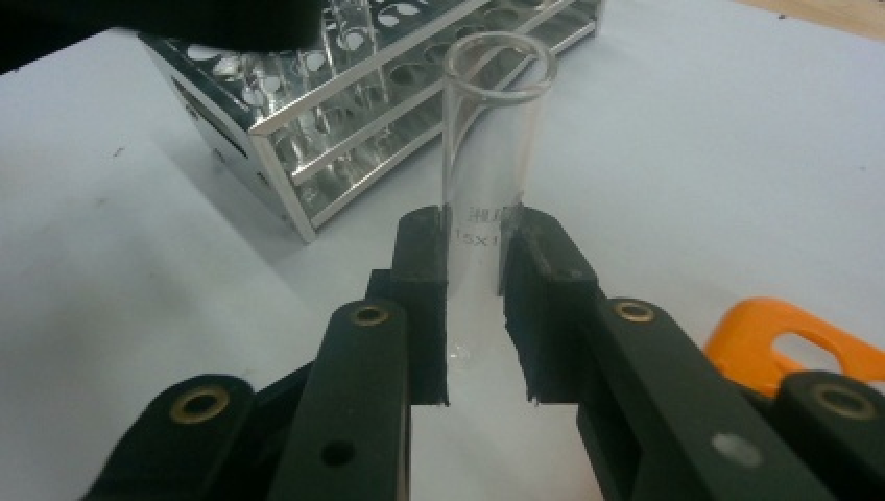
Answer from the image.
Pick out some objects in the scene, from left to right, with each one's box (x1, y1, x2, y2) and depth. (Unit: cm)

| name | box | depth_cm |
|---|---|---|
| metal test tube rack | [140, 0, 605, 242] | 19.3 |
| orange plastic object | [705, 299, 885, 397] | 13.0 |

